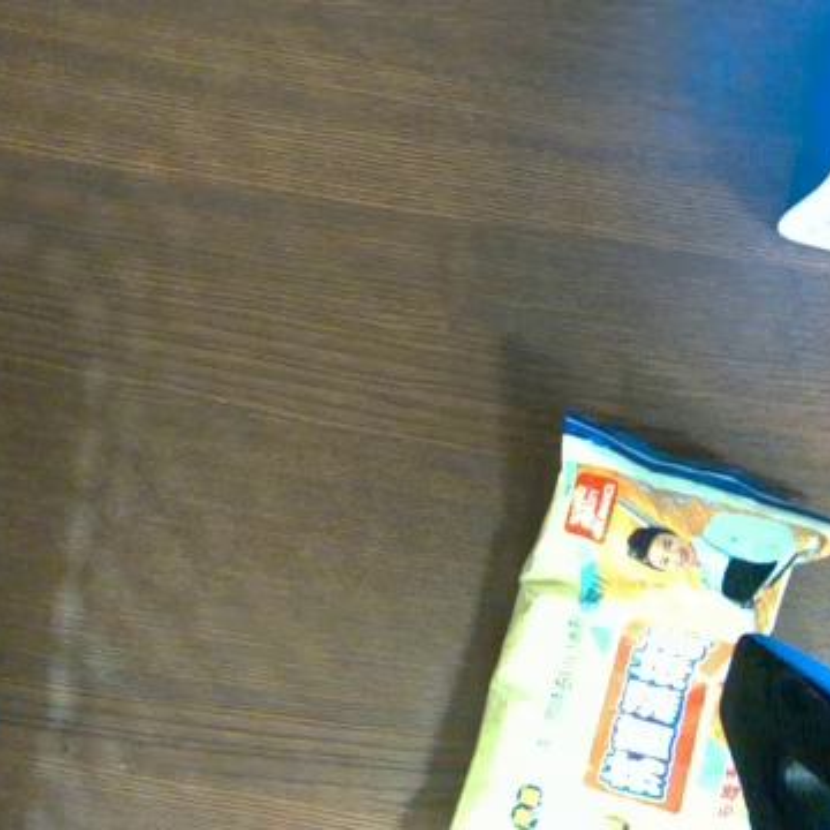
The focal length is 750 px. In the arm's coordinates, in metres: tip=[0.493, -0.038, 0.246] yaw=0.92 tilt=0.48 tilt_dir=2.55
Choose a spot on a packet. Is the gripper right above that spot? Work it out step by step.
Packet: at (669, 549)
Going straight down, the gripper lands at: (376, 503)
Gap right in the picture ≈ 0.122 m
Gap up in the picture ≈ -0.014 m
Picture right, in the arm's axes = (cos(yaw), sin(yaw)) = (cos(0.92), sin(0.92)) = (0.606, 0.796)
Picture up, in the arm's axes = (-sin(yaw), cos(yaw)) = (-0.796, 0.606)
Move = gap right × picture right + gap up × picture up = 0.122 × (0.606, 0.796) + (-0.014) × (-0.796, 0.606) = (0.085, 0.089) m
Goal = tip + move = (0.493, -0.038) + (0.085, 0.089) = (0.578, 0.051) m
Distance to move = √(0.085² + 0.089²) = 0.123 m
Lined up (within 0.02 m)? 0.123 ≥ 0.02, so no
